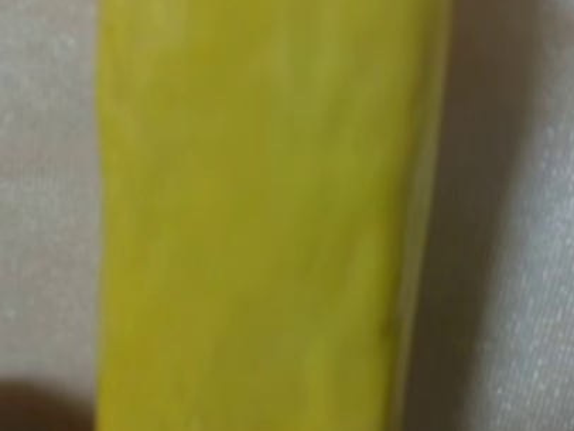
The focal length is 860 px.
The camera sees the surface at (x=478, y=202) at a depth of 0.117 m.
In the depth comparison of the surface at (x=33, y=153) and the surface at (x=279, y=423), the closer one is the surface at (x=279, y=423).
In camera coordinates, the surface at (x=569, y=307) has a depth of 0.121 m.
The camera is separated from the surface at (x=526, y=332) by 0.121 m.
